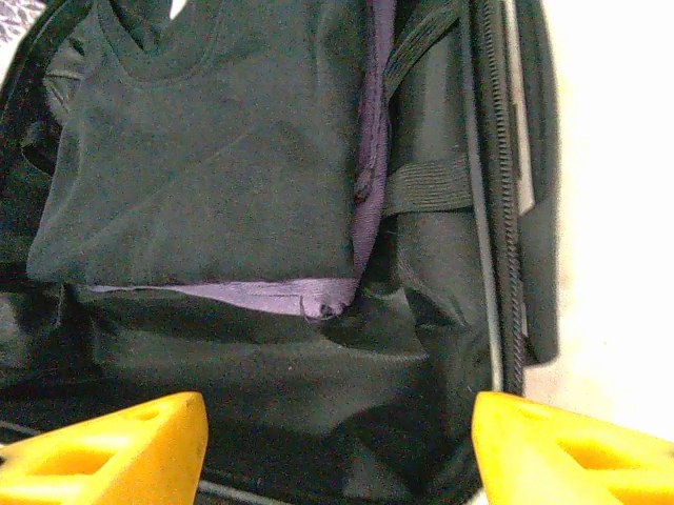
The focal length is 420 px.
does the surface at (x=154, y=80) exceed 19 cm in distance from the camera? Yes
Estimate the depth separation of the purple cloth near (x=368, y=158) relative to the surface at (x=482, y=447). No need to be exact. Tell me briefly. It's 11 cm farther away.
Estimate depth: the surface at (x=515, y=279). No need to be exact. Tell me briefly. About 12 cm.
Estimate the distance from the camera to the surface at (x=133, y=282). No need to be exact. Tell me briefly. Roughly 24 cm.
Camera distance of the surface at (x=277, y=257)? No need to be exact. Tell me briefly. The camera is 19 cm from the surface at (x=277, y=257).
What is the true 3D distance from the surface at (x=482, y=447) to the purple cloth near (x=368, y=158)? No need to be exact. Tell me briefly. My estimate is 14 cm.
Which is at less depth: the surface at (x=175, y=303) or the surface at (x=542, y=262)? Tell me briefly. The nearer one is the surface at (x=542, y=262).
